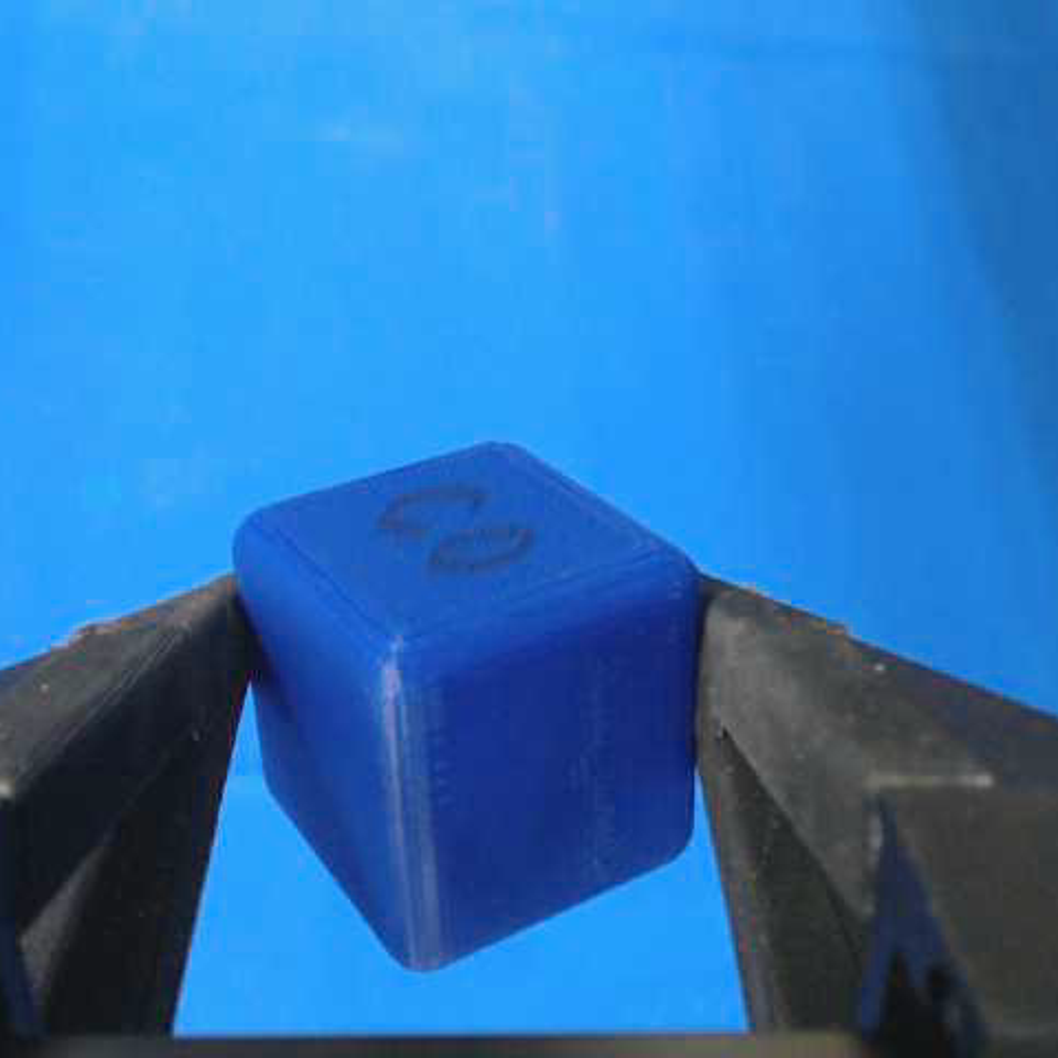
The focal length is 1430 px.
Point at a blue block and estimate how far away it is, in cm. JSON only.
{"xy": [481, 638], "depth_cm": 13.9}
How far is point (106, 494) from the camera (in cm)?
41.4
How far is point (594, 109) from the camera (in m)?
0.496
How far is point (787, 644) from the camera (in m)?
0.121
